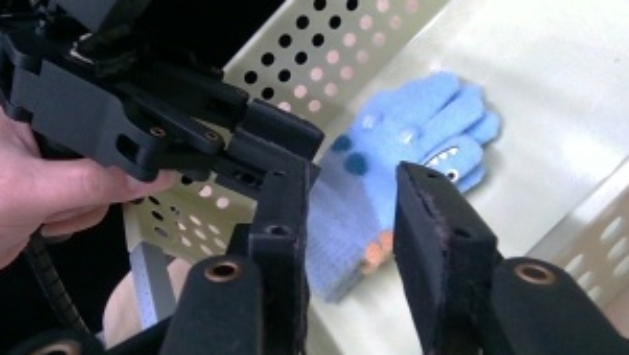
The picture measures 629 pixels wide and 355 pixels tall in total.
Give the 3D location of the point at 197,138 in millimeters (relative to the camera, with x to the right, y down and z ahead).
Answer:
(-44, -14, 169)

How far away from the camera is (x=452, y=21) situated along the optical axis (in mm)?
291

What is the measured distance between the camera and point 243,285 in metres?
0.066

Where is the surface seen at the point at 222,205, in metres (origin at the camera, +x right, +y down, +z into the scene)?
(-0.063, 0.019, 0.309)

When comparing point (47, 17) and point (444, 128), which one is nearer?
point (47, 17)

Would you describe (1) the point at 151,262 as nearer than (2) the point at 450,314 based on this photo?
No

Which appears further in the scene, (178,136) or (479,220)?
(178,136)

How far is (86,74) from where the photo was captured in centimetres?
16.6

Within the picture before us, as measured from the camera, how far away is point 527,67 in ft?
0.783

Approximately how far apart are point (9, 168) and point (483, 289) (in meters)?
0.183

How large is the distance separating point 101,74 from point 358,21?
6.59 inches

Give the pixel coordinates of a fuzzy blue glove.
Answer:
(391, 166)

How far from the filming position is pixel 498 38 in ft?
0.856

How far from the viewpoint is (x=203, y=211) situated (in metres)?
0.300

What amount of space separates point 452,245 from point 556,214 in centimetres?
14.6

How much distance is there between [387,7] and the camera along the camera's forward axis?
28.7 cm

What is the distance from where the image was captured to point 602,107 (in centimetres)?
20.4

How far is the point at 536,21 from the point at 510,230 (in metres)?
0.125
